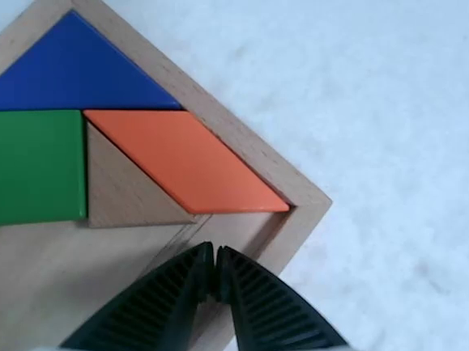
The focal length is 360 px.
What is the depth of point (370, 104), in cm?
13.8
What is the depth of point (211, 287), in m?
0.117
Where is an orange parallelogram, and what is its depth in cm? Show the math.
Position in the image: (185, 162)
Endpoints: (161, 187), (211, 133)
Apparent span = √((211 − 161)² + (187 − 133)²) = 74 px
Physical span ≈ 2.4 cm
Distance from the camera = focal length × physical span ÷ apparent span = 360 × 2.4 ÷ 74 = 11.7 cm
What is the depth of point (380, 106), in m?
0.139
